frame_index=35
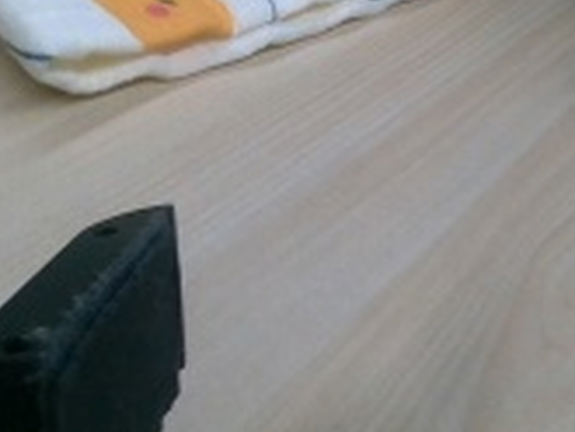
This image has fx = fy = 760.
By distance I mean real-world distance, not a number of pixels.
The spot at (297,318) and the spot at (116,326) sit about 8.6 cm from each other.
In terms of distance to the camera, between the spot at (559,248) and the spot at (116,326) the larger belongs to the spot at (559,248).
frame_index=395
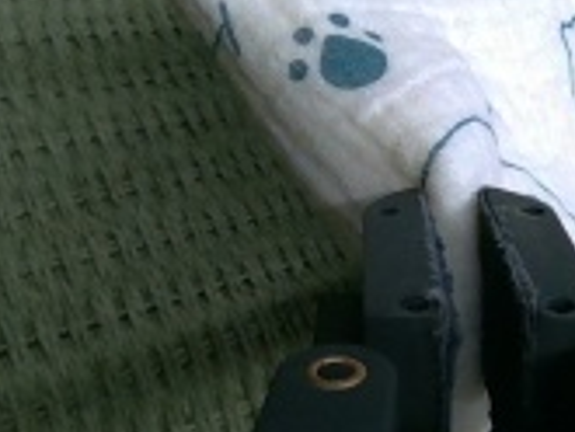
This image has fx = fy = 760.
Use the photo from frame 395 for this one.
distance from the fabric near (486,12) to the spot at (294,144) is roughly 6.6 cm
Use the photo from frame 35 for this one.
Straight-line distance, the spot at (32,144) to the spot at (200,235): 4.2 cm.
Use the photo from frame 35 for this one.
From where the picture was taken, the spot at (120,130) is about 18.2 cm away.
